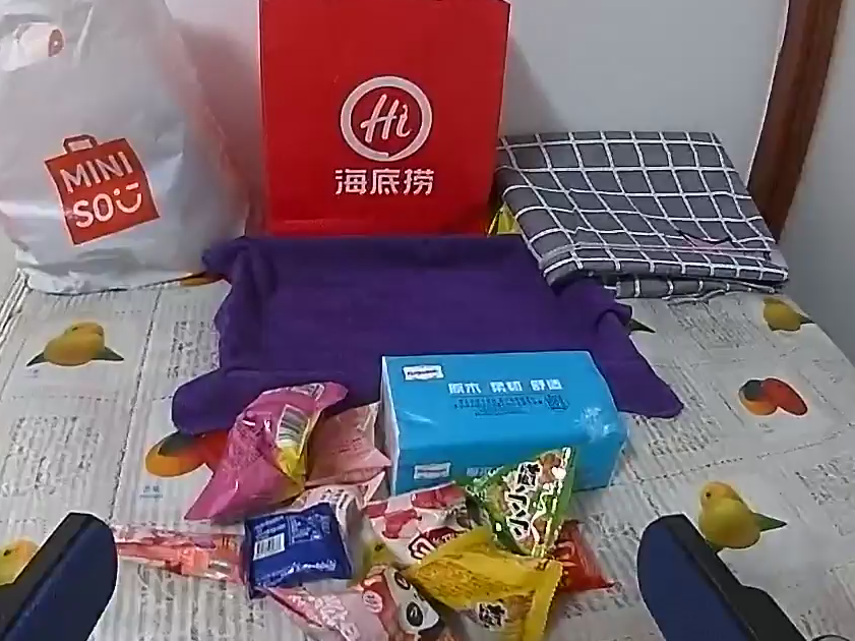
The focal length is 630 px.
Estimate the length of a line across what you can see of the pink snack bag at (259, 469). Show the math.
Real size ≈ 9.8 cm
Opposite edges: (234, 520), (304, 384)
Apparent size = √((304 − 234)² + (520 − 384)²) = 153 px
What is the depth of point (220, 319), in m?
0.52
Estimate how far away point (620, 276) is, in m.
0.59
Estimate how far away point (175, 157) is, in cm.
51.4
